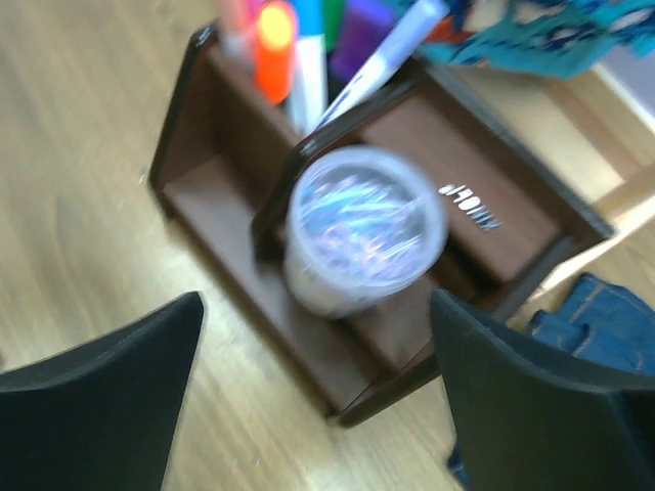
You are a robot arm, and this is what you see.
Operator: Estimate the true distance between the spot at x=165, y=104 and the spot at x=202, y=272.
Robot: 15.0 cm
Operator: Which is further into the scene, the spot at x=168, y=81 or the spot at x=170, y=378?
Robot: the spot at x=168, y=81
Operator: When you look at this picture and think about how far things are from the camera, which would you say is nearer, the spot at x=612, y=16 or the spot at x=187, y=84?
Robot: the spot at x=187, y=84
Operator: what depth is the spot at x=165, y=104 at
Robot: 32.5 cm
Operator: What's the depth of the spot at x=91, y=235 in this frame?
Robot: 27.1 cm
